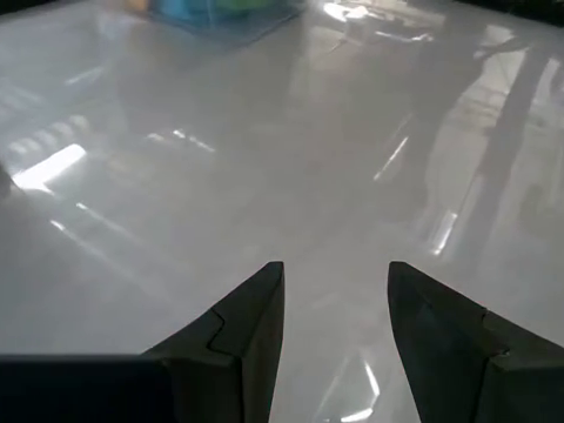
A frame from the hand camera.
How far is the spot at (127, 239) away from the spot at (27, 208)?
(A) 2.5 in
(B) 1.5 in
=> (A)
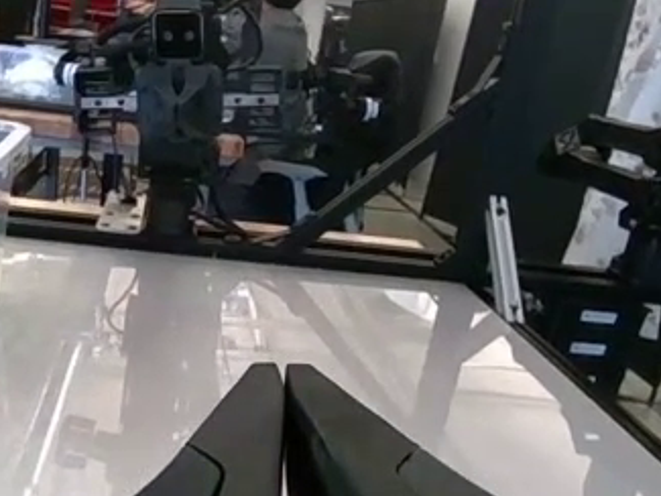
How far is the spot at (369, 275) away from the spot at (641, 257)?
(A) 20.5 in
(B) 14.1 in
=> (B)
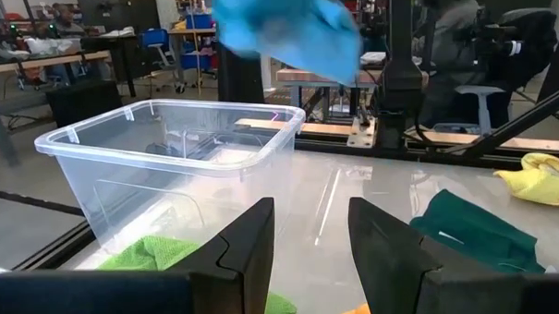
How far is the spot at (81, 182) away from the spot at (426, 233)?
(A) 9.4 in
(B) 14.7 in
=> (B)
